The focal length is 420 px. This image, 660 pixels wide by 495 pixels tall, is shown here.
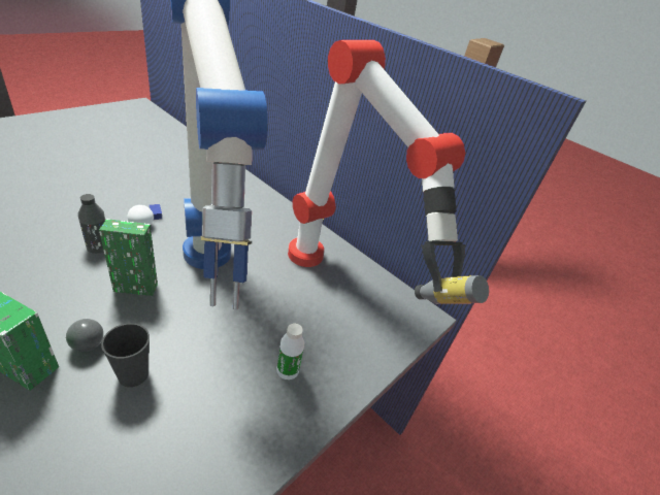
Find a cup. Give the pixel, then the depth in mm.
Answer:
(125,345), 816 mm

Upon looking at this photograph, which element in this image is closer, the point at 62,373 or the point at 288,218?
the point at 62,373

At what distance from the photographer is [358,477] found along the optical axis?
1.37 meters

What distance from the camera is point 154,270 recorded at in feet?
3.22

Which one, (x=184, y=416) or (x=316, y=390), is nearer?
(x=184, y=416)

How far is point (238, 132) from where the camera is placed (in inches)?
25.84

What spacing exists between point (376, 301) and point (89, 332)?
26.19 inches

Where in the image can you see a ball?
(85, 335)

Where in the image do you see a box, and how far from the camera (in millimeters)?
(129, 257), 919 millimeters

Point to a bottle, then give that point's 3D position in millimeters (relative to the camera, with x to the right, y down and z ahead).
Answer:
[456,291], at (228, 79, 751)

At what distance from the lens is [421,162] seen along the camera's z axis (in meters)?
0.81

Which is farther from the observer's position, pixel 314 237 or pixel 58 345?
pixel 314 237

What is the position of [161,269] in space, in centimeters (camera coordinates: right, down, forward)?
(-43.2, 5.7, 106.8)

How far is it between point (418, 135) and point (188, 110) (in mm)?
489

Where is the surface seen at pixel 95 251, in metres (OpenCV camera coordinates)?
(-0.602, 0.009, 1.069)

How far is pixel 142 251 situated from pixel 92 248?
250mm

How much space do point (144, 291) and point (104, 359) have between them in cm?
18.6

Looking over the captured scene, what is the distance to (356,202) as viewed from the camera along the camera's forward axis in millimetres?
1236

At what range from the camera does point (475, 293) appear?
728 millimetres

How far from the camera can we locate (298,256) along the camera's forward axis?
1.15 m

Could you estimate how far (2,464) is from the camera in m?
0.68
